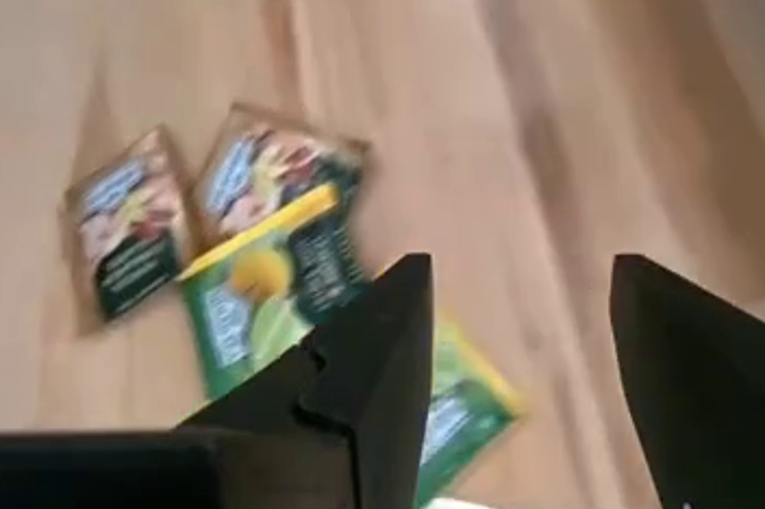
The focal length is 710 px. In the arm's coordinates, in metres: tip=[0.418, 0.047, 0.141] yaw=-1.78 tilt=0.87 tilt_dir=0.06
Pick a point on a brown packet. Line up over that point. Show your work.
Brown packet: at (129, 212)
Going straight down, the gripper lands at: (630, 405)
Offset right in the picture ≈ -0.204 m
Offset up in the picture ≈ 0.083 m
Picture right, in the arm's axes = (cos(yaw), sin(yaw)) = (cos(-1.78), sin(-1.78)) = (-0.208, -0.978)
Picture up, in the arm's axes = (-sin(yaw), cos(yaw)) = (0.978, -0.208)
Move = offset right * picture right + offset up * picture up = -0.204 * (-0.208, -0.978) + 0.083 * (0.978, -0.208) = (0.124, 0.182) m
Target = tip + move = (0.418, 0.047) + (0.124, 0.182) = (0.542, 0.229) m
Length of the move = sqrt(0.124^2 + 0.182^2) = 0.220 m
Lined up already (within 0.02 m)? 0.220 >= 0.02, so no
